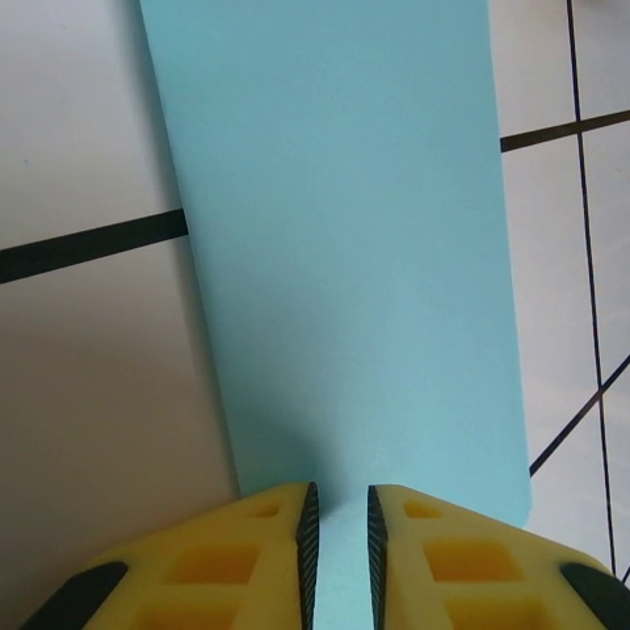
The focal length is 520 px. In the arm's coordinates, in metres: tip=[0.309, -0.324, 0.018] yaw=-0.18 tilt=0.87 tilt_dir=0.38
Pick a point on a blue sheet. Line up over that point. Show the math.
Blue sheet: at (332, 125)
Spot straight below the gripper: (307, 493)
Gap right in the picture ≈ 0.005 m
Gap up in the picture ≈ 0.071 m
Picture right, in the arm's axes = (cos(yaw), sin(yaw)) = (cos(-0.18), sin(-0.18)) = (0.984, -0.179)
Picture up, in the arm's axes = (-sin(yaw), cos(yaw)) = (0.179, 0.984)
Move = gap right × picture right + gap up × picture up = 0.005 × (0.984, -0.179) + 0.071 × (0.179, 0.984) = (0.018, 0.069) m
Goal = tip + move = (0.309, -0.324) + (0.018, 0.069) = (0.327, -0.255) m
Distance to move = √(0.018² + 0.069²) = 0.071 m
Lined up before moving (within 0.02 m)? 0.071 ≥ 0.02, so no
